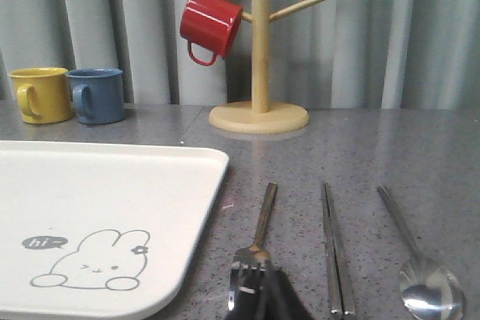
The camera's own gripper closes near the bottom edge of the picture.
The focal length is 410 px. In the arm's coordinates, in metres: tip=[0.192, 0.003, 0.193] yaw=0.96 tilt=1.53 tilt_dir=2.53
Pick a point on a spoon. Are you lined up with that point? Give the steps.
Spoon: at (417, 261)
Going straight down, the gripper lands: below the image
Gap right in the image ≈ 0.100 m
Gap up in the image ≈ 0.142 m
Image right, in the arm's axes = (cos(yaw), sin(yaw)) = (cos(0.96), sin(0.96)) = (0.574, 0.819)
Image up, in the arm's axes = (-sin(yaw), cos(yaw)) = (-0.819, 0.574)
Move = gap right × image right + gap up × image up = 0.100 × (0.574, 0.819) + 0.142 × (-0.819, 0.574) = (-0.059, 0.163) m
Target = tip + move = (0.192, 0.003) + (-0.059, 0.163) = (0.133, 0.166) m
Distance to move = √((-0.059)² + 0.163²) = 0.173 m
Lined up (within 0.02 m)? 0.173 ≥ 0.02, so no
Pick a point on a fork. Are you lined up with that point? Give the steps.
Fork: at (260, 229)
Going straight down, the gripper lands: below the image
Gap right in the image ≈ -0.005 m
Gap up in the image ≈ 0.185 m
Image right, in the arm's axes = (cos(yaw), sin(yaw)) = (cos(0.96), sin(0.96)) = (0.574, 0.819)
Image up, in the arm's axes = (-sin(yaw), cos(yaw)) = (-0.819, 0.574)
Move = gap right × image right + gap up × image up = -0.005 × (0.574, 0.819) + 0.185 × (-0.819, 0.574) = (-0.154, 0.102) m
Target = tip + move = (0.192, 0.003) + (-0.154, 0.102) = (0.038, 0.105) m
Distance to move = √((-0.154)² + 0.102²) = 0.185 m
Lined up (within 0.02 m)? 0.185 ≥ 0.02, so no
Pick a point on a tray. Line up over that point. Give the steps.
Tray: at (86, 211)
Going straight down, the gripper lands: below the image
Gap right in the image ≈ -0.149 m
Gap up in the image ≈ 0.213 m
Image right, in the arm's axes = (cos(yaw), sin(yaw)) = (cos(0.96), sin(0.96)) = (0.574, 0.819)
Image up, in the arm's axes = (-sin(yaw), cos(yaw)) = (-0.819, 0.574)
Move = gap right × image right + gap up × image up = -0.149 × (0.574, 0.819) + 0.213 × (-0.819, 0.574) = (-0.260, 0.000) m
Target = tip + move = (0.192, 0.003) + (-0.260, 0.000) = (-0.068, 0.003) m
Distance to move = √((-0.260)² + 0.000²) = 0.260 m
Lined up already (within 0.02 m)? 0.260 ≥ 0.02, so no
